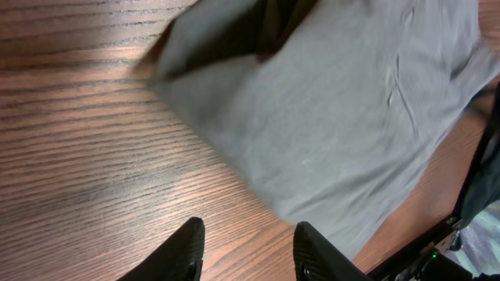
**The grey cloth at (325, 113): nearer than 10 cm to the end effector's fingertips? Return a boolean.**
False

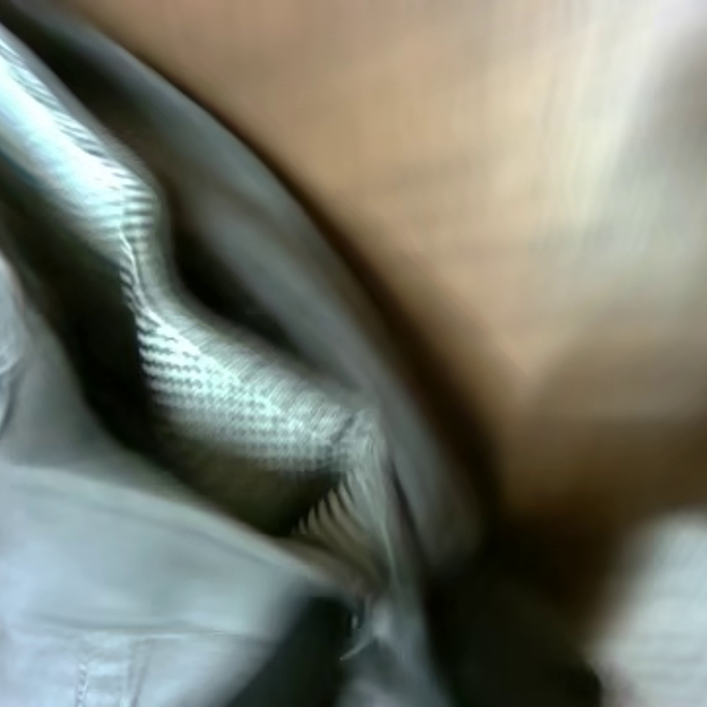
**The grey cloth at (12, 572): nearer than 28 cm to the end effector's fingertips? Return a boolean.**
True

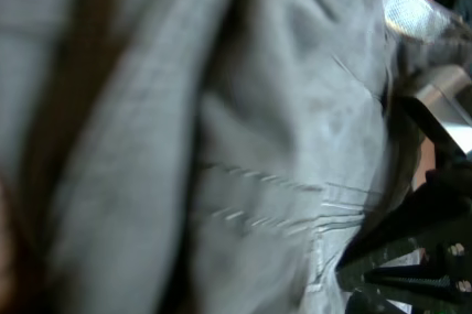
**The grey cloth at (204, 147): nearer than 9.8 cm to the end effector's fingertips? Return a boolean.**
True

